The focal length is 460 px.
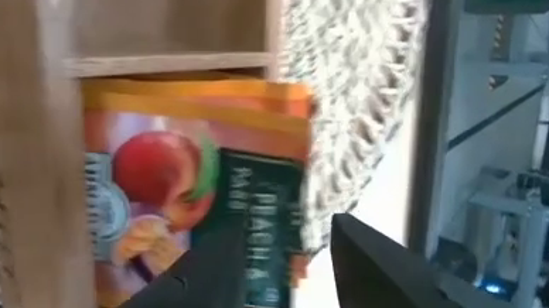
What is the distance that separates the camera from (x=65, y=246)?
10.7 centimetres

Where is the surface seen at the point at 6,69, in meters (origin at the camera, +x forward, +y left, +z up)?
(0.106, 0.064, 0.020)

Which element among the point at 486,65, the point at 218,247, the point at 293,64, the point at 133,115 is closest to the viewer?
the point at 218,247

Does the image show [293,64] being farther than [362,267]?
Yes

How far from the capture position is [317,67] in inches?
9.99

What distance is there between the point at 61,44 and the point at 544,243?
3.270 m

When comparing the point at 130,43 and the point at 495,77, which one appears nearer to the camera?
the point at 130,43

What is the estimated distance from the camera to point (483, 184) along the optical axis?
3.222 m

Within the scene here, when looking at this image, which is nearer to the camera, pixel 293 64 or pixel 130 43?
pixel 130 43

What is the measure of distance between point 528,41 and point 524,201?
40.89 inches

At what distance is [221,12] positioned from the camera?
0.148 meters

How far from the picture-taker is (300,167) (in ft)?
0.371

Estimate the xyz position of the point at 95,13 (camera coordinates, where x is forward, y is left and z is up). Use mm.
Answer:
(143, 57, 45)

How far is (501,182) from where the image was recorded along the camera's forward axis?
10.656 ft

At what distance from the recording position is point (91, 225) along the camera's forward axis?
0.116 meters

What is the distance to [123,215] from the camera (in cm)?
11.6

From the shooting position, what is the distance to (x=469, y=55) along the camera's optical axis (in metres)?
2.628

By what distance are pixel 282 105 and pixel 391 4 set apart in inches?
8.80

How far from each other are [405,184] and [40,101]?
342 millimetres

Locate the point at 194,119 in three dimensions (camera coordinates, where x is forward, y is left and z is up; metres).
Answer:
(0.113, 0.020, 0.009)

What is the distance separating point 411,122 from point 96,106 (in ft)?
1.013

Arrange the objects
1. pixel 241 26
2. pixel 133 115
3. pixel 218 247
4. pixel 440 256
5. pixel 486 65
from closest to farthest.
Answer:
1. pixel 218 247
2. pixel 133 115
3. pixel 241 26
4. pixel 440 256
5. pixel 486 65

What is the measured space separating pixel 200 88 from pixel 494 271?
347.4 centimetres
